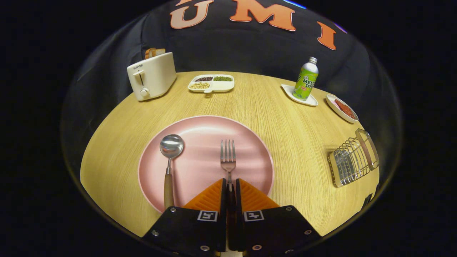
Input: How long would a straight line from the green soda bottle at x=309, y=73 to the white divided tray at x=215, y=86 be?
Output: 0.313 metres
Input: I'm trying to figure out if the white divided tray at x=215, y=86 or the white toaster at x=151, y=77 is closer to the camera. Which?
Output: The white toaster
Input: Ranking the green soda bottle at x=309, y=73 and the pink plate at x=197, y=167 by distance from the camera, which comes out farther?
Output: The green soda bottle
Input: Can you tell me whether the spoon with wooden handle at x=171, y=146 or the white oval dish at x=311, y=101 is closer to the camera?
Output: The spoon with wooden handle
